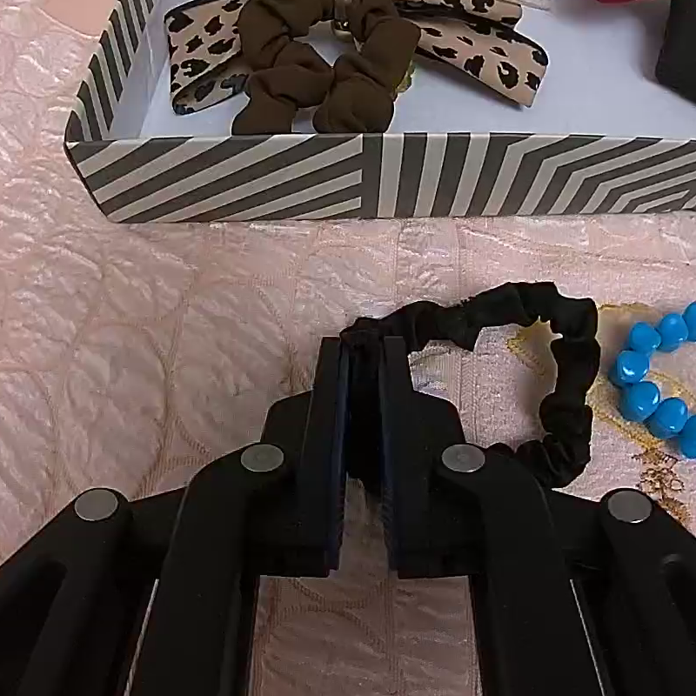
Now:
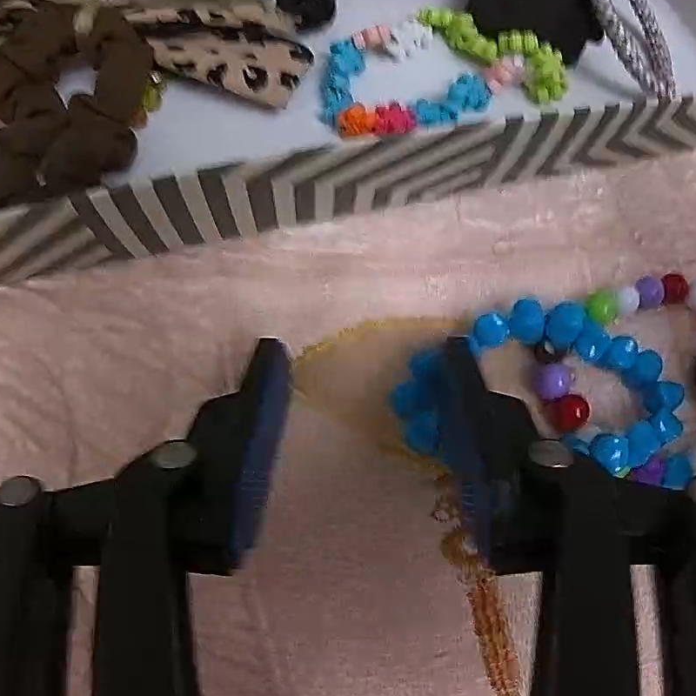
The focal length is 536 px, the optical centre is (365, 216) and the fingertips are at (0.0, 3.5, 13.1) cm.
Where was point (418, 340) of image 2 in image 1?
[633, 323]
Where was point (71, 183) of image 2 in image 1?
[349, 128]
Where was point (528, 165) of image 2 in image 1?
out of view
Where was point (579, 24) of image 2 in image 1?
out of view
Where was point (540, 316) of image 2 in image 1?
out of view
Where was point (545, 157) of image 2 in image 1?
out of view
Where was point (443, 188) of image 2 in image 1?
[654, 202]
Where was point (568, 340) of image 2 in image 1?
out of view
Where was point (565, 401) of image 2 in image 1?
out of view
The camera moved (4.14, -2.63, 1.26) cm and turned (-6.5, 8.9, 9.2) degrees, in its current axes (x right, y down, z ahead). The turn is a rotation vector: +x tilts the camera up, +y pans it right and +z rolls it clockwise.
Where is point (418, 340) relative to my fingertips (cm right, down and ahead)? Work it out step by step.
Match in image 1: (633, 323)
Lens distortion: too large to triangulate
Depth by eye ≈ 13.1 cm
Right of the camera = (x - centre x) × depth / focal length = (418 - 365) × 13.1 / 536 = 1.3 cm
Down from the camera = (y - centre y) × depth / focal length = (340 - 216) × 13.1 / 536 = 3.0 cm
From the fingertips = (right, down, depth) - fingertips = (1.3, 3.0, 13.1) - (0.0, 3.5, 13.1) = (1.3, -0.5, 0.0) cm
If I closed now, would that point be between the fingertips? yes
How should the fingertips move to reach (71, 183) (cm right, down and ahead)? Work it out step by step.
Match in image 1: (349, 128)
Lens distortion: too large to triangulate
Depth by eye ≈ 12.8 cm
Right of the camera ≈ -7.9 cm
Down from the camera ≈ -0.9 cm
From the fingertips = (right, down, depth) - fingertips = (-7.9, -0.9, 12.8) - (0.0, 3.5, 13.1) = (-7.9, -4.4, -0.3) cm
If I closed now, would that point be between the fingertips? no
